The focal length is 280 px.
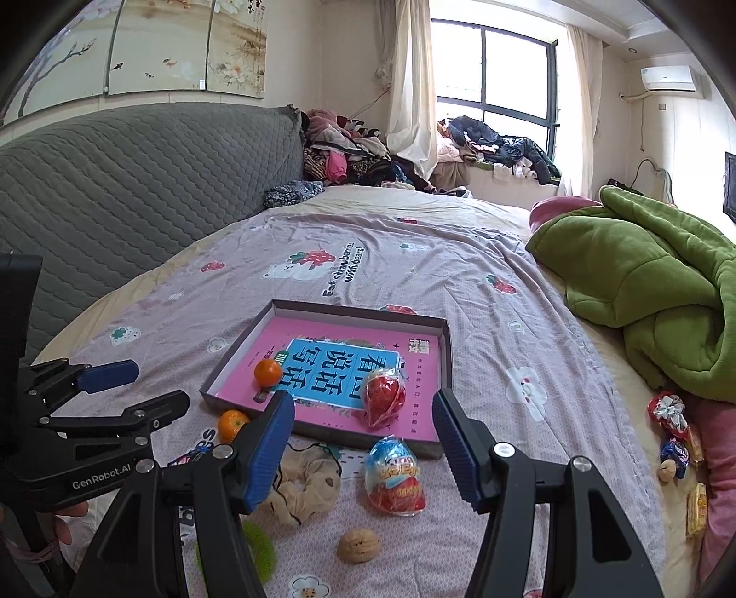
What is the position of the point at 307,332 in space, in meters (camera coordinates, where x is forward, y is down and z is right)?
(0.444, 0.017, -0.092)

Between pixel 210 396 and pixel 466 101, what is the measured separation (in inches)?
140.52

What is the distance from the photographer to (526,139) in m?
2.116

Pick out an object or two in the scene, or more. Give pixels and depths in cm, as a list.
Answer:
- walnut (358, 545): 17.1 cm
- blue wrapped egg (397, 476): 20.9 cm
- beige scrunchie (304, 488): 21.1 cm

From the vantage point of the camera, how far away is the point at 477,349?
0.414m

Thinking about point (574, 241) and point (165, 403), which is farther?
point (574, 241)

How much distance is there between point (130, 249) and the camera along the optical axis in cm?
60.1

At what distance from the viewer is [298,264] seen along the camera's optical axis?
0.637 m

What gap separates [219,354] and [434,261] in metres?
0.510

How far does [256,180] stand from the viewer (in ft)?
3.854

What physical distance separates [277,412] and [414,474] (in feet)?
0.554

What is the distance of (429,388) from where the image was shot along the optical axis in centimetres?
34.8

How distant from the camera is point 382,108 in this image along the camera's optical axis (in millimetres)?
2032

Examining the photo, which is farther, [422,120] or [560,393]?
[422,120]

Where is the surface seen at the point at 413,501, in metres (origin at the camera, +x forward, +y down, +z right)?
(0.207, 0.155, 0.042)

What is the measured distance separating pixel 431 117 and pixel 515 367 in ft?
8.064

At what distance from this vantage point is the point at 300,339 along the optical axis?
0.432 metres

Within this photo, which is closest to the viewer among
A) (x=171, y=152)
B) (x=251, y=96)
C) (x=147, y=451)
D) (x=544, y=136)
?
(x=147, y=451)
